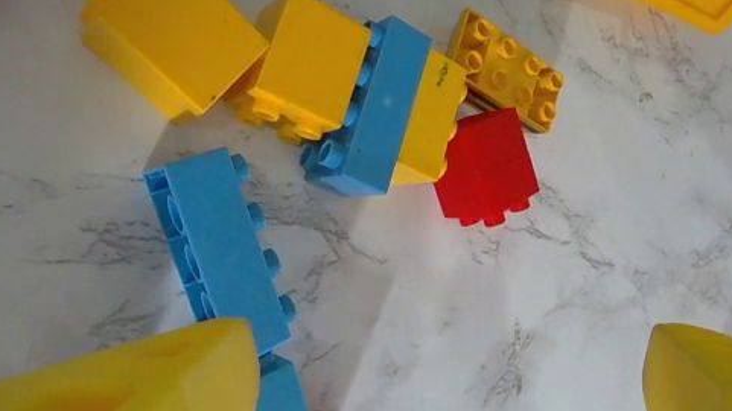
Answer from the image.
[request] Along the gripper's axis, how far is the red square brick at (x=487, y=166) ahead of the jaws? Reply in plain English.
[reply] In the gripper's forward direction, the gap from the tips to the red square brick at (x=487, y=166) measures 14.1cm.
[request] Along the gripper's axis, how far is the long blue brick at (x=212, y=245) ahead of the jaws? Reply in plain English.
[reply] In the gripper's forward direction, the gap from the tips to the long blue brick at (x=212, y=245) measures 7.0cm.
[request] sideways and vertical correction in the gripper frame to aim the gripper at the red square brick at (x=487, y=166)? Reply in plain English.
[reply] Aligning the claw with the red square brick at (x=487, y=166) in the gripper's own frame takes 1.3cm right and 4.5cm down.
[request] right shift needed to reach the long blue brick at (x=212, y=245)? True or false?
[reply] False
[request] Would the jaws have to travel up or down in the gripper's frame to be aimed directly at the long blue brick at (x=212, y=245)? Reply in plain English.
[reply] In the gripper's own frame, the vertical direction toward the long blue brick at (x=212, y=245) is down.
